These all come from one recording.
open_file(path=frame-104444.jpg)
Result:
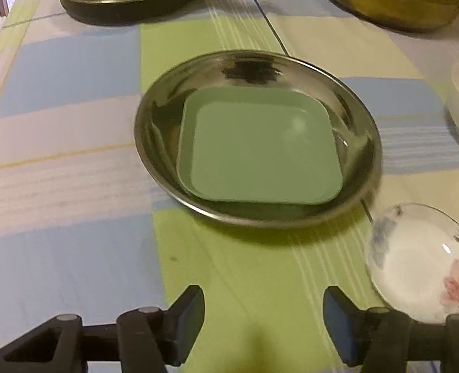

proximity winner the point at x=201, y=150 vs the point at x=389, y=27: the point at x=201, y=150
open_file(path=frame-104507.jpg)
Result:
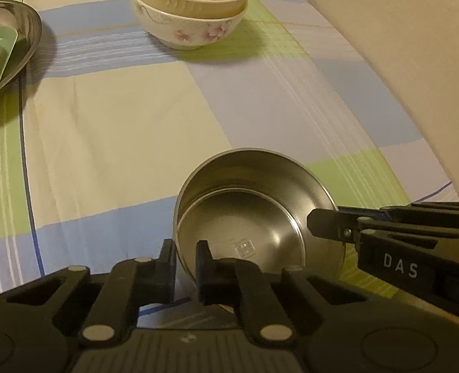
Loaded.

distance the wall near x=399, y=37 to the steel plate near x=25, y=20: 48.9 cm
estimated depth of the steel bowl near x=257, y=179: 21.6 cm
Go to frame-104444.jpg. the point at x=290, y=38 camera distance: 45.1 cm
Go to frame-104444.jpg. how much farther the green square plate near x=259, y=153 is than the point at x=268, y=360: 10.1 cm
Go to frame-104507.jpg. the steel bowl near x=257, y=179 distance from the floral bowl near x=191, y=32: 14.8 cm
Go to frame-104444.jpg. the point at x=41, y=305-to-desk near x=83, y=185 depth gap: 6.4 cm
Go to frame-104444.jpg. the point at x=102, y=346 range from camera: 9.1 cm
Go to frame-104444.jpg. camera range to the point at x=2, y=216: 28.2 cm
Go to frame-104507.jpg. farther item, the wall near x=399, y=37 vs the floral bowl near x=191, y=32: the wall
